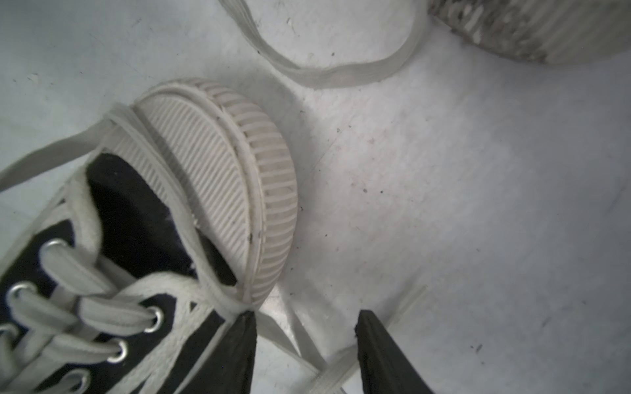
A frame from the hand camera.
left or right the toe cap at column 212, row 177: Left.
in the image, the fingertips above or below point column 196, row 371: Above.
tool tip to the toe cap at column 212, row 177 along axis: 0.4 in.
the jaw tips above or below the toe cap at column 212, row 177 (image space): Below.
